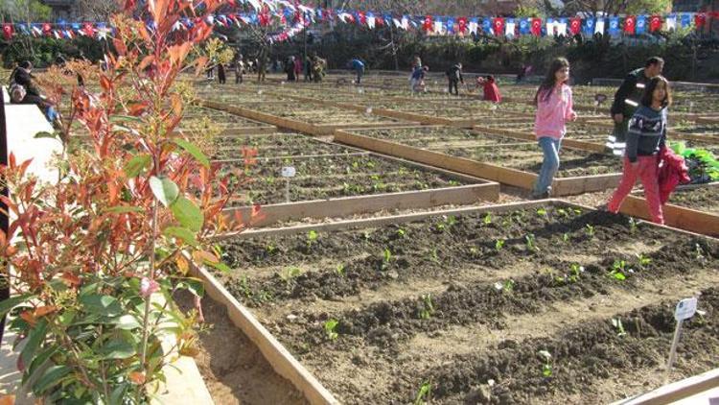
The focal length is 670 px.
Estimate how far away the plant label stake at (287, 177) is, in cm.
632.4
